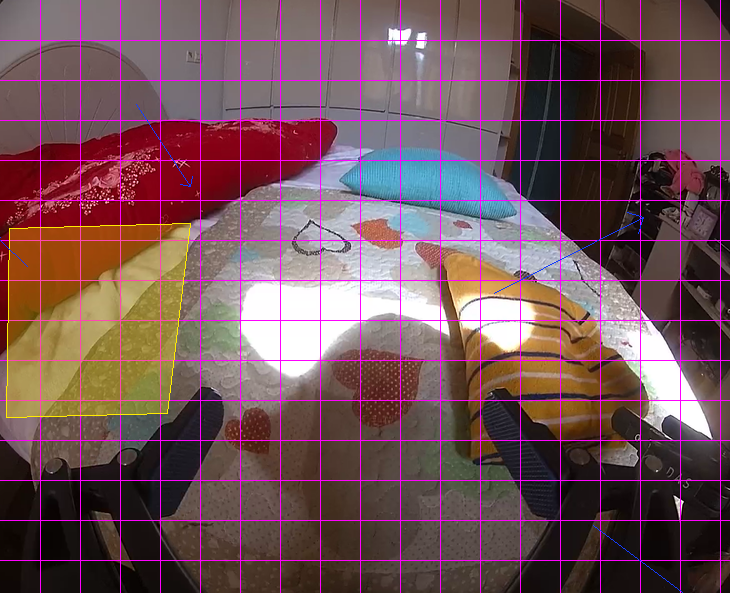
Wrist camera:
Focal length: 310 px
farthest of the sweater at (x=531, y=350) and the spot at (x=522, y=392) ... the sweater at (x=531, y=350)
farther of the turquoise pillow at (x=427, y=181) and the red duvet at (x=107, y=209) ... the turquoise pillow
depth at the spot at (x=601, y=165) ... 203 centimeters
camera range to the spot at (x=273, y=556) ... 14 centimeters
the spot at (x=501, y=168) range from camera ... 258 centimeters
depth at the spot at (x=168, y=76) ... 120 centimeters
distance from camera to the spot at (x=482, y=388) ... 23 centimeters
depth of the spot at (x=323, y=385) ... 28 centimeters
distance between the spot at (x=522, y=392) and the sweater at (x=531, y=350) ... 5 centimeters
